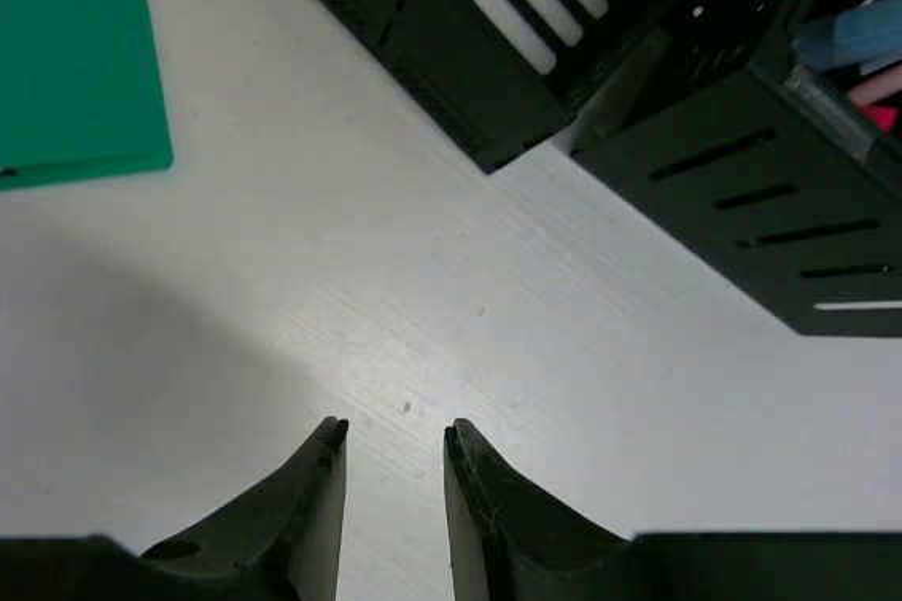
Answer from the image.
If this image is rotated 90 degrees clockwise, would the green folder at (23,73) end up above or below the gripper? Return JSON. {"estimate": "above"}
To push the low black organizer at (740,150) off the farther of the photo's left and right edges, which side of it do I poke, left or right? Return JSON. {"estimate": "right"}
